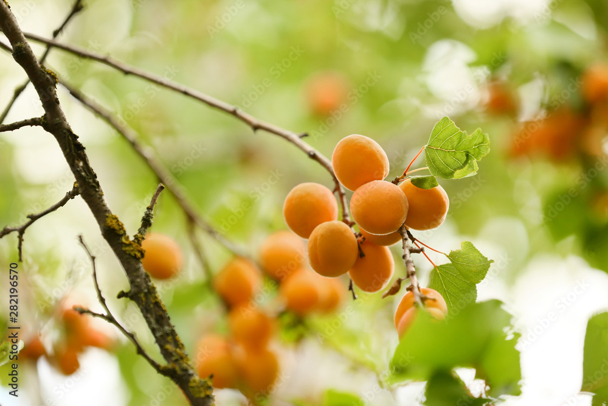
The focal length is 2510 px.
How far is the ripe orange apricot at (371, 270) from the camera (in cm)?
161.0
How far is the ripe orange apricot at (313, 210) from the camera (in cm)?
162.6
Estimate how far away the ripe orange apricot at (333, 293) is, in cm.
182.5
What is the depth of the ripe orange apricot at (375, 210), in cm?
157.5
